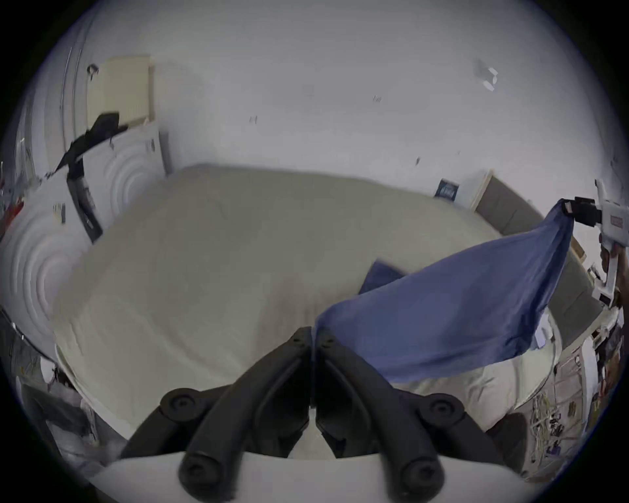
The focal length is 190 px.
1. Looking at this photo, what's the depth of the spot at (295, 317)? Report lengths in metres. Just the number.
0.34
2. In terms of depth, which comes first from the camera: the spot at (395, 166) or the spot at (172, 325)?
spot at (172, 325)
3. Can you tell how far the spot at (280, 208) is from the camera? Report lengths in metres. Just the number.
0.62
4. Which is the closer of the two, the spot at (299, 223) or the spot at (175, 336)?
spot at (175, 336)
5. camera to the spot at (319, 216) distance pls
Report lengths in metres. Just the number.
0.61
